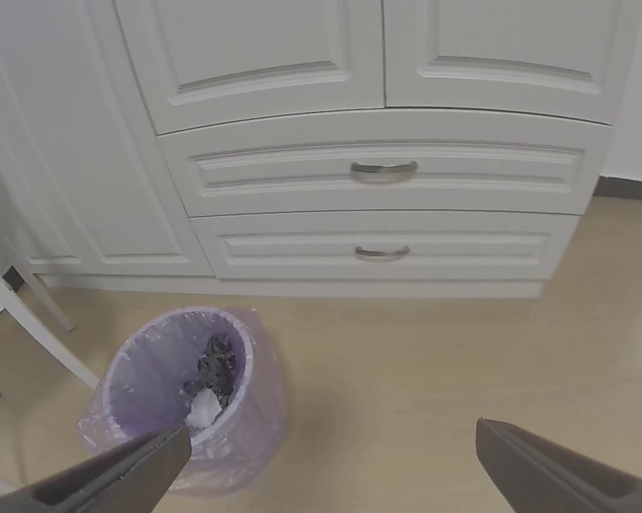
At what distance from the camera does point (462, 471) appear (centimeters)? 43.1 cm.
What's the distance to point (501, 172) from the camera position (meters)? 0.473 m.
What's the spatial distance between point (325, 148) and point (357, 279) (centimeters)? 31.5 cm.
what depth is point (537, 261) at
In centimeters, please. 58.6 cm.
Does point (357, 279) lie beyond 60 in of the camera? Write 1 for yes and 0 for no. 0
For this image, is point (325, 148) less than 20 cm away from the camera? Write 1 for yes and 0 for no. 0
